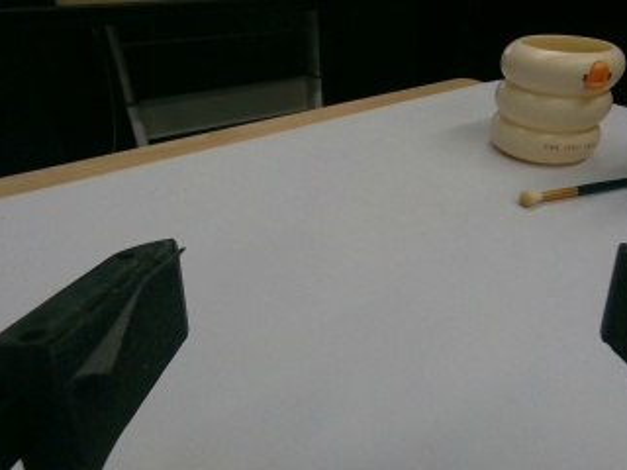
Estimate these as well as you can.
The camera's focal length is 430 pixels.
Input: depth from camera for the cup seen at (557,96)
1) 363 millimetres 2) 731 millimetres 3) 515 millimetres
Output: 1
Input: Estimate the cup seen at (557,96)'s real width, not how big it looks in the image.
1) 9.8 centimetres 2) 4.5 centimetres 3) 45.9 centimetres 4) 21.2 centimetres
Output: 1
